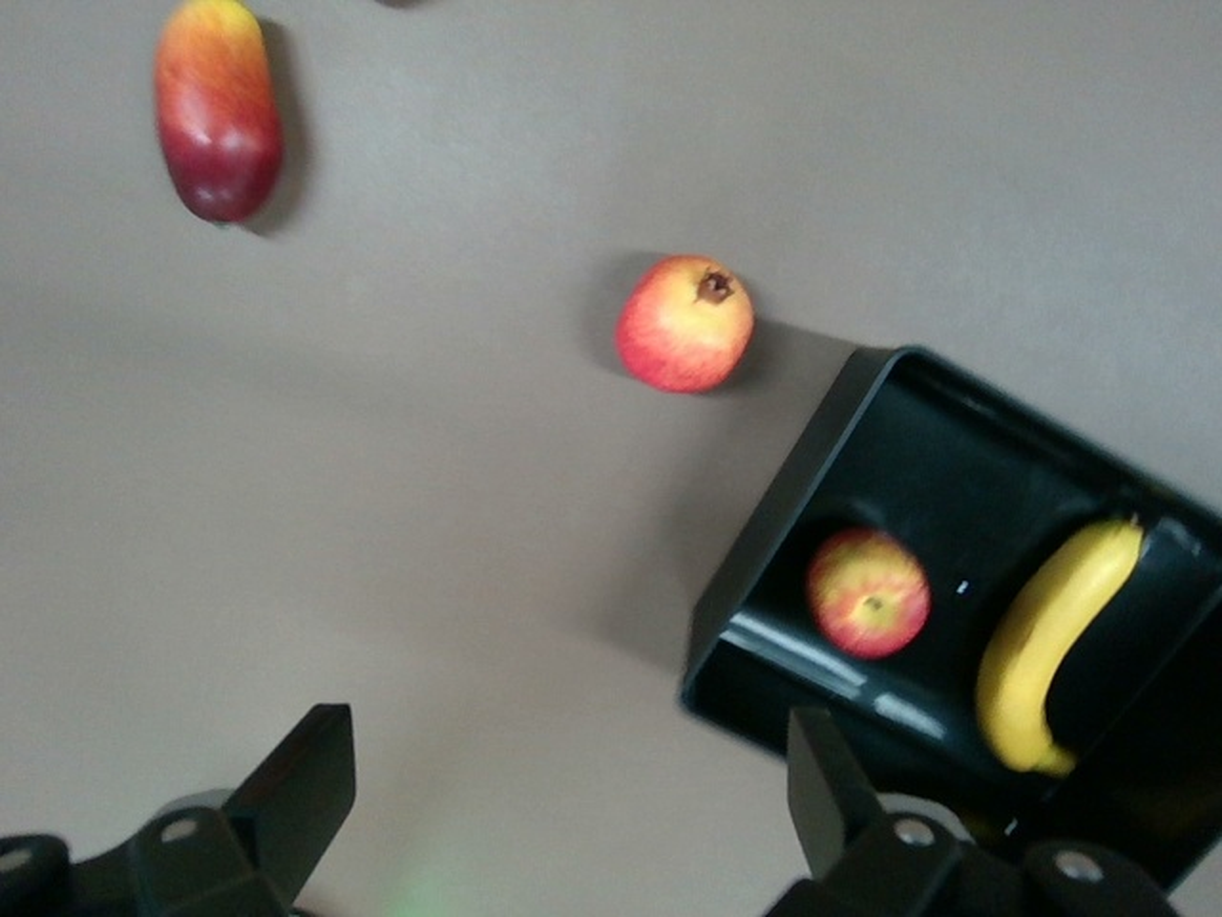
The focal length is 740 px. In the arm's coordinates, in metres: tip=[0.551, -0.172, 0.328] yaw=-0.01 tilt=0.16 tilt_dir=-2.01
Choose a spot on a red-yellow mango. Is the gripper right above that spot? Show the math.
Red-yellow mango: pixel (216, 106)
Going straight down, the gripper lands at: (634, 442)
Offset right in the picture ≈ -0.226 m
Offset up in the picture ≈ 0.203 m
Picture right, in the arm's axes = (cos(yaw), sin(yaw)) = (cos(-0.01), sin(-0.01)) = (1.000, -0.010)
Picture up, in the arm's axes = (-sin(yaw), cos(yaw)) = (0.010, 1.000)
Move = offset right · picture right + offset up · picture up = -0.226 · (1.000, -0.010) + 0.203 · (0.010, 1.000) = (-0.224, 0.205) m
Goal = tip + move = (0.551, -0.172) + (-0.224, 0.205) = (0.327, 0.033) m
Distance to move = √((-0.224)² + 0.205²) = 0.304 m
Lined up (within 0.02 m)? 0.304 ≥ 0.02, so no
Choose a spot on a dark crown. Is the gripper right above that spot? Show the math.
Dark crown: pixel (716, 287)
Going straight down, the gripper lands at: (634, 442)
Offset right in the picture ≈ 0.048 m
Offset up in the picture ≈ 0.098 m
Picture right, in the arm's axes = (cos(yaw), sin(yaw)) = (cos(-0.01), sin(-0.01)) = (1.000, -0.010)
Picture up, in the arm's axes = (-sin(yaw), cos(yaw)) = (0.010, 1.000)
Move = offset right · picture right + offset up · picture up = 0.048 · (1.000, -0.010) + 0.098 · (0.010, 1.000) = (0.049, 0.098) m
Goal = tip + move = (0.551, -0.172) + (0.049, 0.098) = (0.600, -0.074) m
Distance to move = √(0.049² + 0.098²) = 0.110 m
Lined up (within 0.02 m)? 0.110 ≥ 0.02, so no
